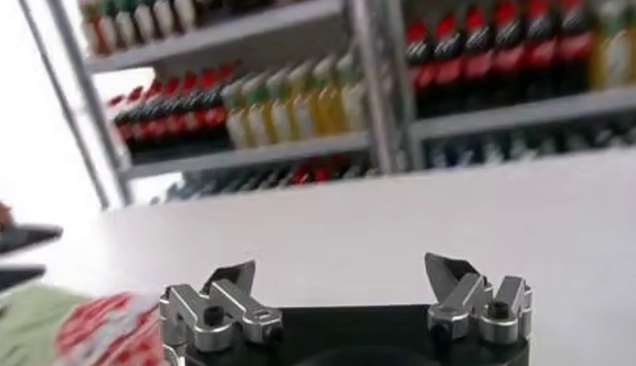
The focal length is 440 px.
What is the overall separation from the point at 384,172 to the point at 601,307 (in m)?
0.800

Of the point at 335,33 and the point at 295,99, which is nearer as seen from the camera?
the point at 295,99

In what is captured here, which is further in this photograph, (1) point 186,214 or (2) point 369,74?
(2) point 369,74

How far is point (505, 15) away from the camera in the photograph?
39.73 inches

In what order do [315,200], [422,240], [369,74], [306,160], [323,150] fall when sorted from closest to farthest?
[422,240] → [315,200] → [369,74] → [323,150] → [306,160]

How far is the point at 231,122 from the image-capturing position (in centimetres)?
129.9

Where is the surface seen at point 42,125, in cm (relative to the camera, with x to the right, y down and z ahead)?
(-153.4, -32.3, 245.0)

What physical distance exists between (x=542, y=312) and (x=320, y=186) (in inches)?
15.65

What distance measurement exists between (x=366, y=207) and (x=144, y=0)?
1077 mm

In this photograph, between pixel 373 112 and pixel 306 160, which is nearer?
pixel 373 112

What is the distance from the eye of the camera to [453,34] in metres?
1.051

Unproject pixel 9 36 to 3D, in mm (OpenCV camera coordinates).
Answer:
(-1602, -764, 2278)

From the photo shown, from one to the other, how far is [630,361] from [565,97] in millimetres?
890

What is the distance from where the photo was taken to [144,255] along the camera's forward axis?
605mm

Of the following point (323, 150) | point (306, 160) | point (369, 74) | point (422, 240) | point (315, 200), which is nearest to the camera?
point (422, 240)

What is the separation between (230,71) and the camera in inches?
55.47

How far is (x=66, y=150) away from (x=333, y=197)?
2353 millimetres

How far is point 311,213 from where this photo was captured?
59.6cm

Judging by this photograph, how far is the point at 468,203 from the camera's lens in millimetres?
509

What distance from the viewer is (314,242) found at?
519mm

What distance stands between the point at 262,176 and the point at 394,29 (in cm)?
68.7

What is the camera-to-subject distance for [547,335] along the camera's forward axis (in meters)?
0.307

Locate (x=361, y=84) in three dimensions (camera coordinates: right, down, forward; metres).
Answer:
(0.104, -0.236, 1.039)
